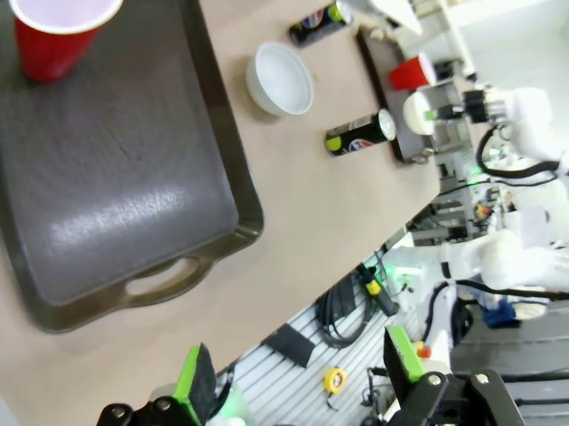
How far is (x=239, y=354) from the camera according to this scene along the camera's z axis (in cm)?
37.0

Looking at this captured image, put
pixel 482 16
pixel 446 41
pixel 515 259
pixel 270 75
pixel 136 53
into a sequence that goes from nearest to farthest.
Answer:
pixel 136 53
pixel 270 75
pixel 515 259
pixel 482 16
pixel 446 41

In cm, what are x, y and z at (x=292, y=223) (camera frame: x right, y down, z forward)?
(1.3, 0.8, 46.8)

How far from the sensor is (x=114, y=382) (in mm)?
256

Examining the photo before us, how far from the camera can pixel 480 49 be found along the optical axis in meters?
3.597

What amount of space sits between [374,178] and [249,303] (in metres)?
0.409

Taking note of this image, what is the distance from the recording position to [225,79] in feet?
1.336

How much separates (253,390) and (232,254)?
337mm

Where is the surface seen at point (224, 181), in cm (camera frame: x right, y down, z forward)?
(-7.3, -4.4, 38.6)

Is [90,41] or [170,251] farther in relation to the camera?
[170,251]

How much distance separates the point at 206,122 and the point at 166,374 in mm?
294

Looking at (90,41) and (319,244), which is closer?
(90,41)

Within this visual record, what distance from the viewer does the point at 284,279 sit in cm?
44.0

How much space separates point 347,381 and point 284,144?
0.623 metres

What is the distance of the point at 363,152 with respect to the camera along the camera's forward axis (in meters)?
0.648

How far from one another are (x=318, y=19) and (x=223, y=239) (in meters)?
0.395

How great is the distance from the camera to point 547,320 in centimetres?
283.8

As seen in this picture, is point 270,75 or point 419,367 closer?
point 419,367

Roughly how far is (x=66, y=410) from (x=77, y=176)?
225mm

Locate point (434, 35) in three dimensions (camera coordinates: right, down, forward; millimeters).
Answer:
(1948, -2378, 3398)

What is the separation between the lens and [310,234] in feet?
1.619

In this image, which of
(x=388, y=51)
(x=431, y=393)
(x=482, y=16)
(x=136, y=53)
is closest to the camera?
(x=431, y=393)

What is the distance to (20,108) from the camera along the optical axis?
217mm
